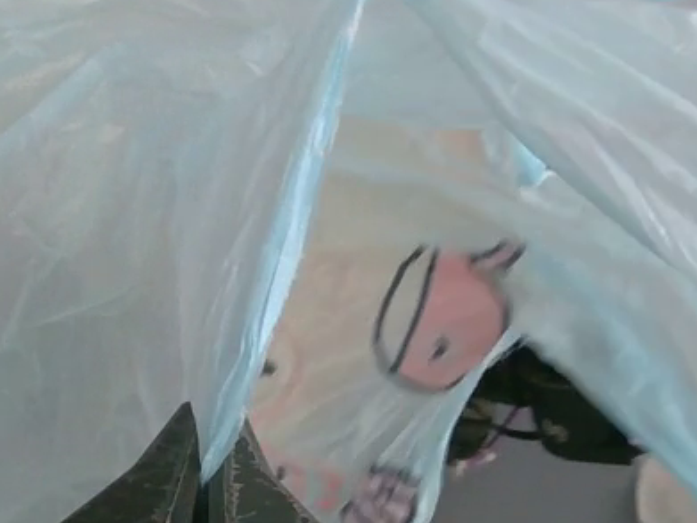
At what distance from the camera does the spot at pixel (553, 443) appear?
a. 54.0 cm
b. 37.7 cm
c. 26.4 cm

a. 54.0 cm

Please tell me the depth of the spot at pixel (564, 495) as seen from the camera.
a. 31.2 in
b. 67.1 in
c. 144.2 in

a. 31.2 in

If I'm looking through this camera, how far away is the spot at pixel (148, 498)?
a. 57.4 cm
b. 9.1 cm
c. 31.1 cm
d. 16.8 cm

b. 9.1 cm

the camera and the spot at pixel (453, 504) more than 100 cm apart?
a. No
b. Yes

a. No

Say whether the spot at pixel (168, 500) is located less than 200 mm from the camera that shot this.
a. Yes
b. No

a. Yes

